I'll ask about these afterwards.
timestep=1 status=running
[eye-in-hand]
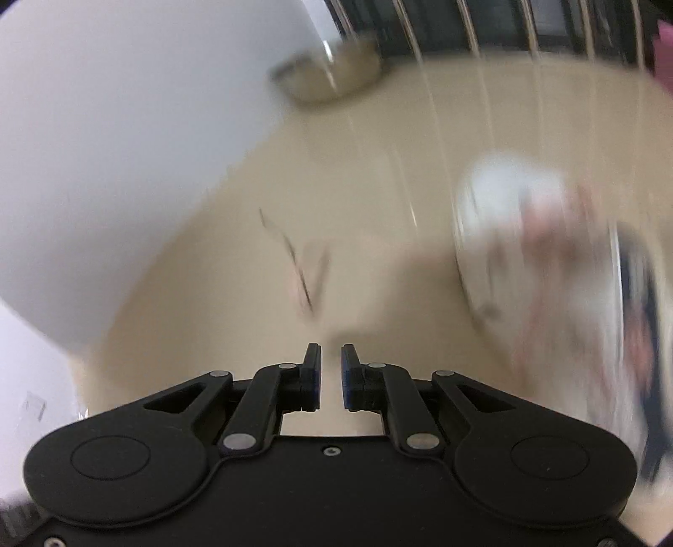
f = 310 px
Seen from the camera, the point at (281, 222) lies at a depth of 34.8cm.
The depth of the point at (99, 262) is 34.8cm.
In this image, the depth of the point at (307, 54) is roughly 57.9cm.
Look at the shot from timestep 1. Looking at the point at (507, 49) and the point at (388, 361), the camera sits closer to the point at (388, 361).
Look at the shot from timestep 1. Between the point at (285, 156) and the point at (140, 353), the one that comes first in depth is the point at (140, 353).
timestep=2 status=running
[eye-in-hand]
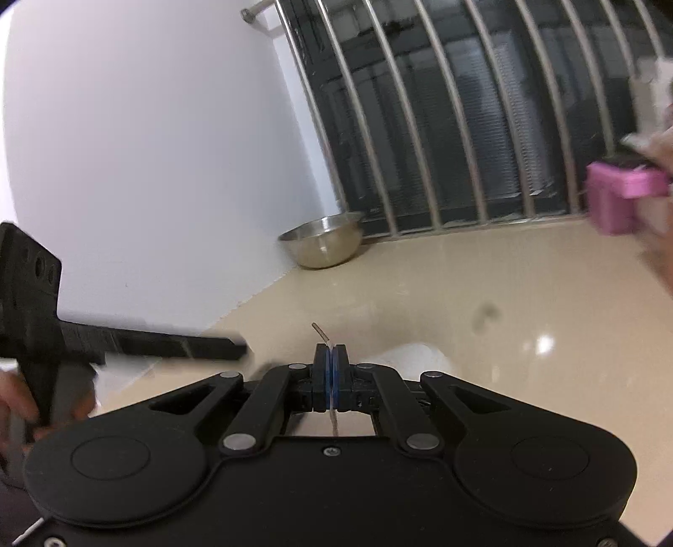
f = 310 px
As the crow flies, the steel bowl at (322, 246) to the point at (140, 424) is 71.9cm.
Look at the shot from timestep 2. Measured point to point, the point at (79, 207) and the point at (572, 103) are 107.2cm apart.
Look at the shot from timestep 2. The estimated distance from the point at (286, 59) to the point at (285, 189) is 47.8cm.
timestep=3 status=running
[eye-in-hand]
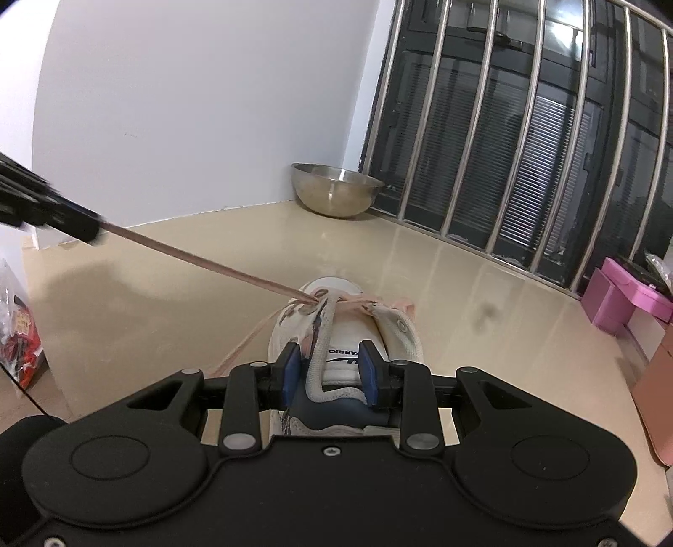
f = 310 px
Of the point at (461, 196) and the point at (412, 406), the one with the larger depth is the point at (461, 196).
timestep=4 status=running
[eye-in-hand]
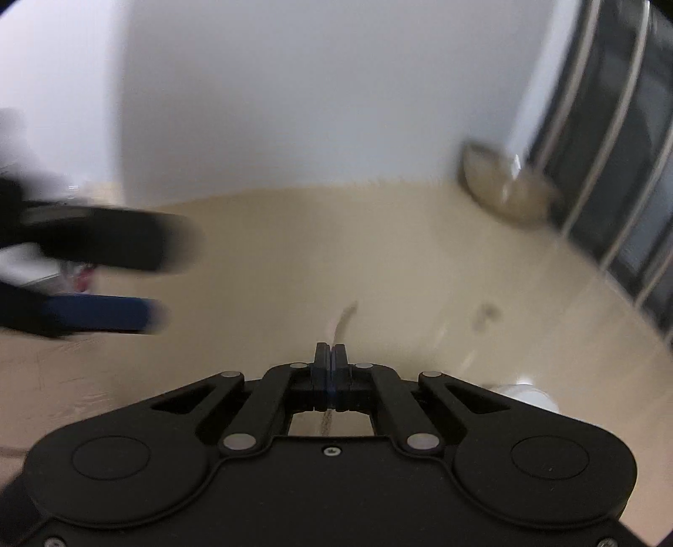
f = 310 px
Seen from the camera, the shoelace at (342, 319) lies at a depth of 23.2cm.
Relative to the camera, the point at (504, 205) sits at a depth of 49.9cm.
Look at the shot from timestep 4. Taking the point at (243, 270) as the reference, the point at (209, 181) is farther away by 10.2cm.
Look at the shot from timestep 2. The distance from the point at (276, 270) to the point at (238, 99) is 49.4cm.
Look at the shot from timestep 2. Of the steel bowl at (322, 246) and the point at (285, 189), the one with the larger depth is the point at (285, 189).
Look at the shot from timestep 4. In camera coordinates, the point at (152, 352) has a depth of 17.6cm.
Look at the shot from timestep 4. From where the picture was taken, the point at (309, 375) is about 9.9cm away.
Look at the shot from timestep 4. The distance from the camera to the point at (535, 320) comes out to 27.8cm.
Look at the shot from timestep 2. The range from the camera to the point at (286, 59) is 87.2cm.
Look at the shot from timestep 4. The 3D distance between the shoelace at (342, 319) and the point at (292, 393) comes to 14.4cm.
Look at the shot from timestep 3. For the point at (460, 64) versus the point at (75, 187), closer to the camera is the point at (75, 187).
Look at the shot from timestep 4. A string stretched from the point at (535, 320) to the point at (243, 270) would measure 29.5cm.
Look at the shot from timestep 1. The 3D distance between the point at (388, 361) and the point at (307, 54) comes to 67.7cm.
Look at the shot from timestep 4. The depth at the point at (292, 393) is 8.8cm.
